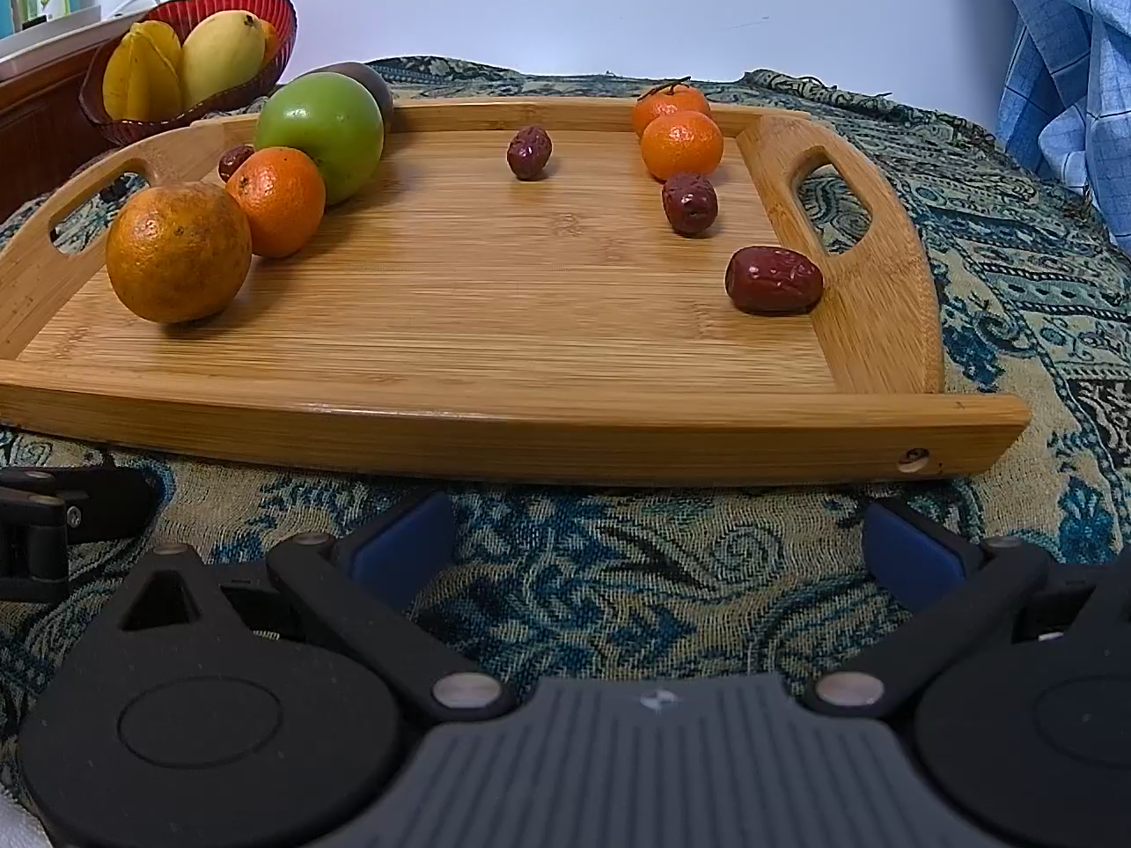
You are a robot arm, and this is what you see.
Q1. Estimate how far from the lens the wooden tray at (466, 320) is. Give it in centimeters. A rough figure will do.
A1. 19cm

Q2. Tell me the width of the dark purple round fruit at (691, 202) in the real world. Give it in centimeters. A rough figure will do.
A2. 2cm

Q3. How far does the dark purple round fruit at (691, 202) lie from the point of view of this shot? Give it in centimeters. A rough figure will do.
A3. 24cm

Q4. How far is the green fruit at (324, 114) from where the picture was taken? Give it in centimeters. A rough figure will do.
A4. 22cm

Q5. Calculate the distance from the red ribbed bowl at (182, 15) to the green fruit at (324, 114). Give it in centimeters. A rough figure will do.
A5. 50cm

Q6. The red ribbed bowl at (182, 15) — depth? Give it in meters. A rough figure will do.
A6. 0.47m

